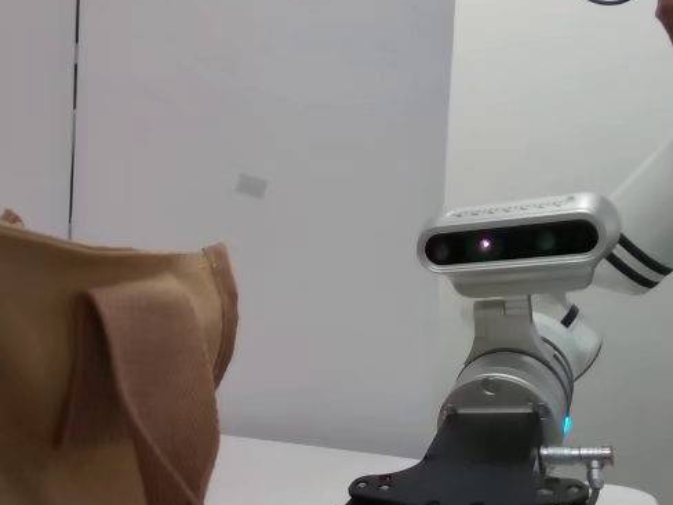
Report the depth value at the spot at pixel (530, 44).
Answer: 1.834m
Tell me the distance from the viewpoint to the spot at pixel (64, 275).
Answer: 0.310m
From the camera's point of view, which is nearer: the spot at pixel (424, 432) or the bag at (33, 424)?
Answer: the bag at (33, 424)
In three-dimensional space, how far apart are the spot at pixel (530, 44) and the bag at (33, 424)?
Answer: 1.695m
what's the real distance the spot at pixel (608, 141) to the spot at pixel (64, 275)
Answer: 1.660m
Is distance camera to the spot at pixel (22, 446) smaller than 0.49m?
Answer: yes
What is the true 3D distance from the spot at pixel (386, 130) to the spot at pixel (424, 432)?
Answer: 0.336m
